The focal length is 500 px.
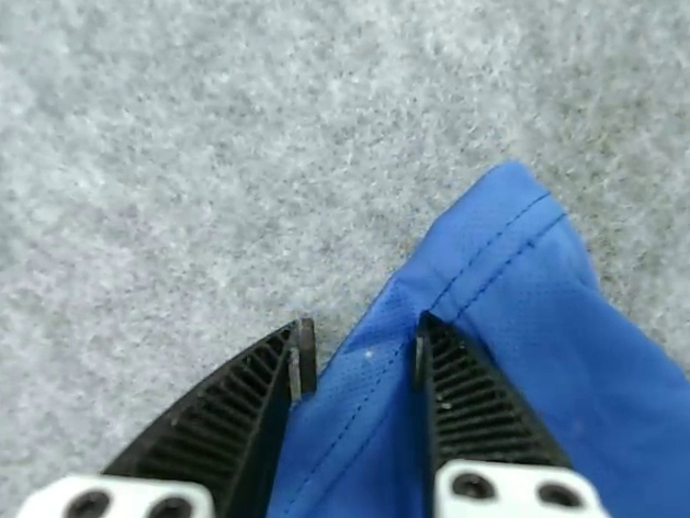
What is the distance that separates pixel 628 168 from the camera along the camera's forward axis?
0.124 m

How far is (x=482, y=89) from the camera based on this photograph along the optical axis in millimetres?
119

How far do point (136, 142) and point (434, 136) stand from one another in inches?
2.75

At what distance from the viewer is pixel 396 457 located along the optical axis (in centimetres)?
12.0

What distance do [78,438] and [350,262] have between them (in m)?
0.080

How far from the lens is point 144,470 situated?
0.264 feet

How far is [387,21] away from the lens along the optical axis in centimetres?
11.5

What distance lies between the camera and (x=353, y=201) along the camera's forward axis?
0.393 ft

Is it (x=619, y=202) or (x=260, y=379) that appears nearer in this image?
(x=260, y=379)

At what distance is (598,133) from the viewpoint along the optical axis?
0.402 feet

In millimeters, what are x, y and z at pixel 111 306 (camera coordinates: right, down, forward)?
(-56, 11, 119)

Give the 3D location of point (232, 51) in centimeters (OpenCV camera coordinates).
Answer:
(-2.6, -4.7, 11.3)

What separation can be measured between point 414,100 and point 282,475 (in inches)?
3.69

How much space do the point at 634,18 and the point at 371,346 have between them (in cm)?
10.0

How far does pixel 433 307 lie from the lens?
0.380 ft

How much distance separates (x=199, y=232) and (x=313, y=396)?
1.86 inches

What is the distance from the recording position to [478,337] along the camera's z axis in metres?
0.117

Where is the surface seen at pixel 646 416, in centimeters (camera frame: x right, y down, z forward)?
(7.0, 3.7, 11.9)
